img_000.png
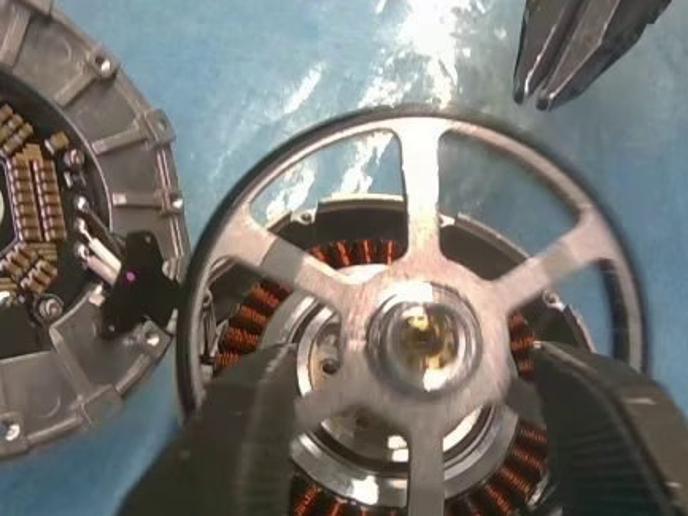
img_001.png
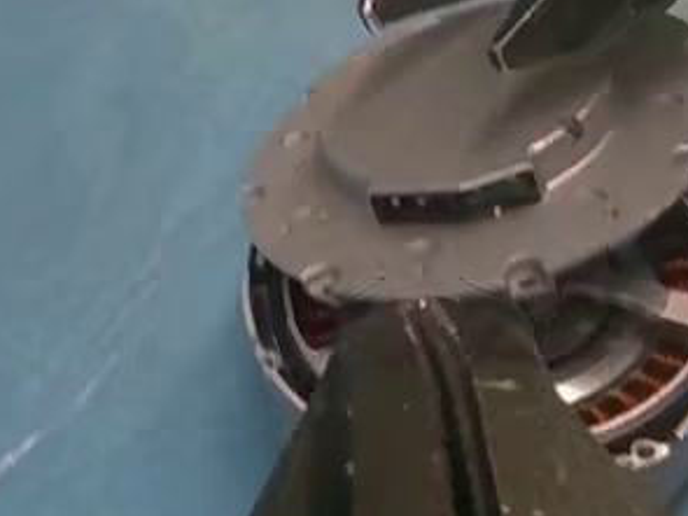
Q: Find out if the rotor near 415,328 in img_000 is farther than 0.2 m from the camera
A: no
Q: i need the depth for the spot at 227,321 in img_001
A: The depth is 0.206 m.
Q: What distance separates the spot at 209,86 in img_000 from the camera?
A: The depth is 0.225 m.
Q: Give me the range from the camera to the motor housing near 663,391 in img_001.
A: It's about 0.145 m away.
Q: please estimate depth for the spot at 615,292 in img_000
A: Maybe 0.114 m.
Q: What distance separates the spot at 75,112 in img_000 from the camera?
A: Estimated at 0.126 m.
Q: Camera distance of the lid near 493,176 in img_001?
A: Somewhere near 0.144 m.
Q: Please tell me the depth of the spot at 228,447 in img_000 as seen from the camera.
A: 0.071 m from the camera.
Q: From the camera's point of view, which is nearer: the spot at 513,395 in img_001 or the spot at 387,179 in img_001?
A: It looks like the spot at 513,395 in img_001 is nearer.
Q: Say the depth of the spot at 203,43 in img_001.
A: Looks like 0.293 m.
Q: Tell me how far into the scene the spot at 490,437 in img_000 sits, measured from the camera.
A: Around 0.119 m.
